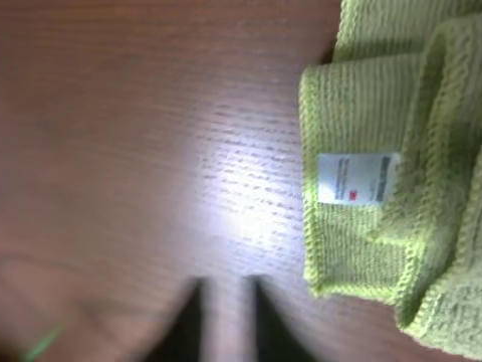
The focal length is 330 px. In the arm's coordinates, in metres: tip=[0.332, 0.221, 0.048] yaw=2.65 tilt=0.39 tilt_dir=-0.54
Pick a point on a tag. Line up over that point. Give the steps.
Tag: pixel (357, 176)
Going straight down, the gripper lands at: (275, 209)
Gap right in the picture ~ 0.031 m
Gap up in the picture ~ 0.027 m
Picture right, in the arm's axes = (cos(yaw), sin(yaw)) = (cos(2.65), sin(2.65)) = (-0.882, 0.472)
Picture up, in the arm's axes = (-sin(yaw), cos(yaw)) = (-0.472, -0.882)
Move = gap right * picture right + gap up * picture up = 0.031 * (-0.882, 0.472) + 0.027 * (-0.472, -0.882) = (-0.040, -0.009) m
Goal = tip + move = (0.332, 0.221) + (-0.040, -0.009) = (0.292, 0.212) m
Length of the move = sqrt((-0.040)**2 + (-0.009)**2) = 0.041 m
Lined up to begin with (within 0.02 m)? 0.041 >= 0.02, so no
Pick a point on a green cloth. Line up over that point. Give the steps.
Green cloth: pixel (429, 92)
Going straight down, the gripper lands at: (275, 209)
Gap right in the picture ~ 0.046 m
Gap up in the picture ~ 0.056 m
Picture right, in the arm's axes = (cos(yaw), sin(yaw)) = (cos(2.65), sin(2.65)) = (-0.882, 0.472)
Picture up, in the arm's axes = (-sin(yaw), cos(yaw)) = (-0.472, -0.882)
Move = gap right * picture right + gap up * picture up = 0.046 * (-0.882, 0.472) + 0.056 * (-0.472, -0.882) = (-0.067, -0.028) m
Goal = tip + move = (0.332, 0.221) + (-0.067, -0.028) = (0.265, 0.193) m
Length of the move = sqrt((-0.067)**2 + (-0.028)**2) = 0.073 m
Lined up to begin with (within 0.02 m)? 0.073 >= 0.02, so no
